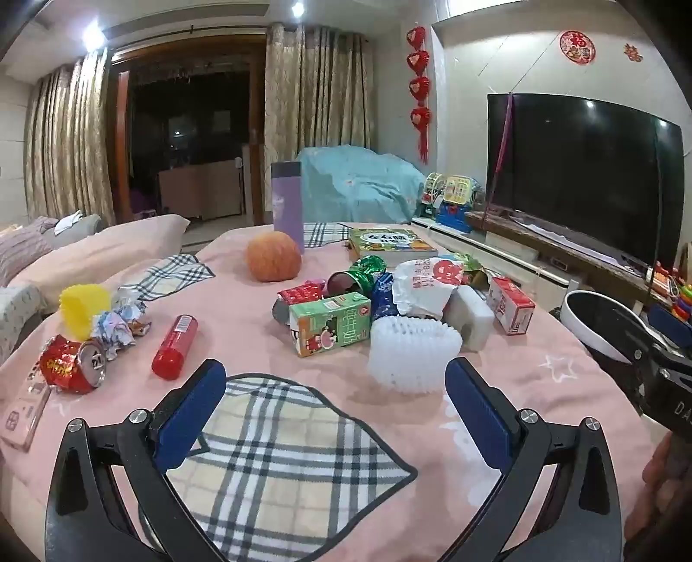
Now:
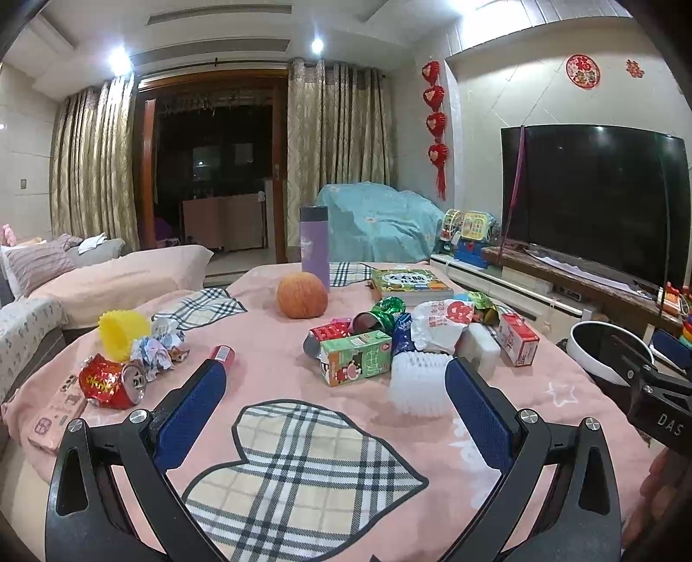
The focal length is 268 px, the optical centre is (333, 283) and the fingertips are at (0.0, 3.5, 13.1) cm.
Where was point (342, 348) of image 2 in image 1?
[314, 313]
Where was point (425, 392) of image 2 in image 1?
[411, 363]
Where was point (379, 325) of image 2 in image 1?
[357, 286]
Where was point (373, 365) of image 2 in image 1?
[350, 331]
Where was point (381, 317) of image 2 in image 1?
[358, 278]
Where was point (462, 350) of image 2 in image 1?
[451, 315]
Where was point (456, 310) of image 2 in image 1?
[443, 269]
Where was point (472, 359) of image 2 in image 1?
[463, 326]
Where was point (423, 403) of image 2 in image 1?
[409, 377]
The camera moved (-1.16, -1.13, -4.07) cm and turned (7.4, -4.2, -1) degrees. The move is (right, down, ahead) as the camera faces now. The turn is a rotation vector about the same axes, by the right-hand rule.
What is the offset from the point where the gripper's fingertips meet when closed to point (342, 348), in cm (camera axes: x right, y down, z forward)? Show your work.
Match in image 1: (314, 313)
Lens distortion: small
With the camera's turn undone = (314, 313) rotated by (-7.4, 4.2, 1) degrees = (333, 348)
Disparity in x = 333 - 342 = -9 px, too small to triangulate
Depth by eye ≈ 29.8 cm
Right of the camera ≈ 1.1 cm
Down from the camera ≈ 7.4 cm
Offset = (right, down, depth) - fingertips = (1.1, 7.4, 29.8) - (0.0, 3.5, 13.1) = (1.1, 3.9, 16.7) cm
Would the fingertips close on that exact spot? no
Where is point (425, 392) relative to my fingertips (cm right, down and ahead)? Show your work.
Match in image 1: (411, 363)
Lens distortion: too large to triangulate
Depth by eye ≈ 23.0 cm
Right of the camera ≈ 8.9 cm
Down from the camera ≈ 10.4 cm
Offset = (right, down, depth) - fingertips = (8.9, 10.4, 23.0) - (0.0, 3.5, 13.1) = (8.9, 6.9, 9.9) cm
Would the fingertips close on that exact spot? no
